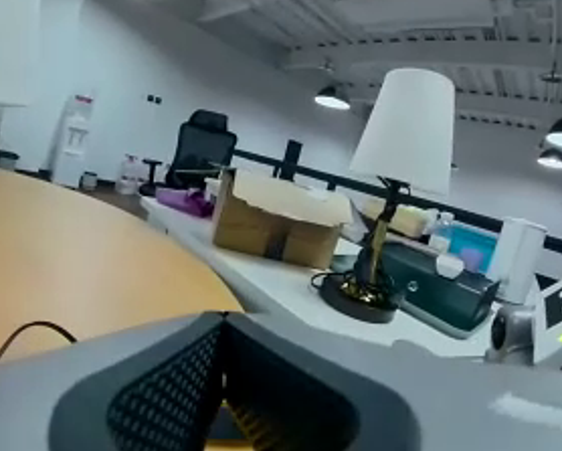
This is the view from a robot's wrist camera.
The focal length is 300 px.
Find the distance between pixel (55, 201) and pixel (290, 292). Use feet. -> 1.7 feet
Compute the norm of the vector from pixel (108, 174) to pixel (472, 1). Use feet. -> 14.6 feet
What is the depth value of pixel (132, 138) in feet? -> 12.0 feet
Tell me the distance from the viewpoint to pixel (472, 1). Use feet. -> 6.4 feet
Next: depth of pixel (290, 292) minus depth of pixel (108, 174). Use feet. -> -10.2 feet
